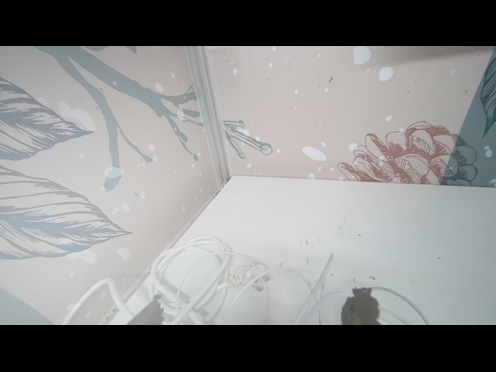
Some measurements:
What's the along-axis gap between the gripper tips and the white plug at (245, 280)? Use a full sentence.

The approach depth from the fingertips to the white plug at (245, 280) is about 13.2 centimeters.

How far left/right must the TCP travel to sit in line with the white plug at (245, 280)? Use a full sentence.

I need to move sideways to line up with the white plug at (245, 280), and the move is 0.3 centimeters left.

